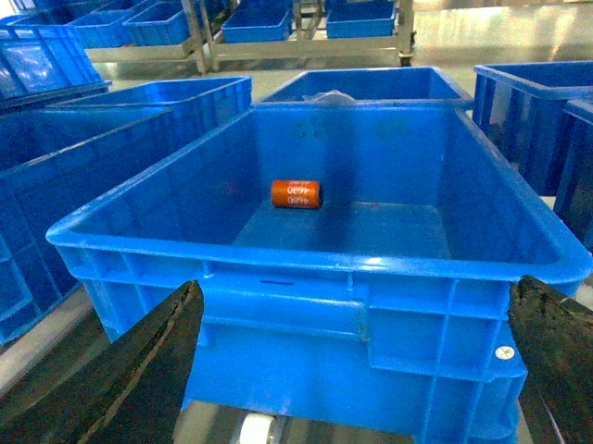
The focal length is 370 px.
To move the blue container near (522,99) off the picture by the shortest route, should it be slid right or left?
right

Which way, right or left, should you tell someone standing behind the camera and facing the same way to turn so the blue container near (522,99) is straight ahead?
right

